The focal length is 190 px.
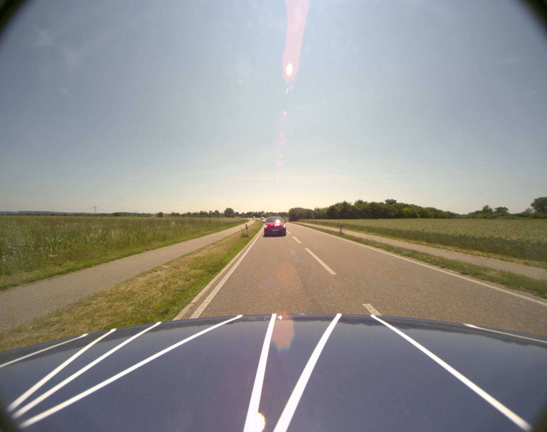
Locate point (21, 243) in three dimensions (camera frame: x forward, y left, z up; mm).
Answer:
(8843, 11664, -1182)

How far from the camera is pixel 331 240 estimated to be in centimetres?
1271

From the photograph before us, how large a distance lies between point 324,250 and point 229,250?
470 centimetres

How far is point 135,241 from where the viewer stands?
11775 millimetres

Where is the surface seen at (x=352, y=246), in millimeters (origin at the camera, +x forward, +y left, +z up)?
(9916, -4015, -1486)

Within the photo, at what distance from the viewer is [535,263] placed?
331 inches

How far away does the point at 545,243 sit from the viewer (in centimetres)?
825

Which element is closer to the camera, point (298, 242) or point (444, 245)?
point (298, 242)

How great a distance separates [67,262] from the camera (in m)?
7.87

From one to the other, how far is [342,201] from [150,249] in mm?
71345

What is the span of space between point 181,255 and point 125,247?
3616 mm

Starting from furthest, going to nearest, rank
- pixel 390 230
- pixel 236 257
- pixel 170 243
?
pixel 390 230 > pixel 170 243 > pixel 236 257

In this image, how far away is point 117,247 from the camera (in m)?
10.6

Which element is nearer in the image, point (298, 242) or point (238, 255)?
point (238, 255)

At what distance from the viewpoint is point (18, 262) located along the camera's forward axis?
704 cm

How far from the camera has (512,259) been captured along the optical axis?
30.7ft

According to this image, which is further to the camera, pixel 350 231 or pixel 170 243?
pixel 350 231

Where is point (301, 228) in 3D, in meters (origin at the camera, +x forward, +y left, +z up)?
(24.88, -3.51, -1.33)

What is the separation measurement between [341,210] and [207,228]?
2322 inches

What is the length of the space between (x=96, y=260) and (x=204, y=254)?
4.68 meters

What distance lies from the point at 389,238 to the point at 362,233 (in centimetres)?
499

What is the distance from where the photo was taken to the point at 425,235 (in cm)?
1487

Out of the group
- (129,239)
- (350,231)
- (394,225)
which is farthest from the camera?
(350,231)
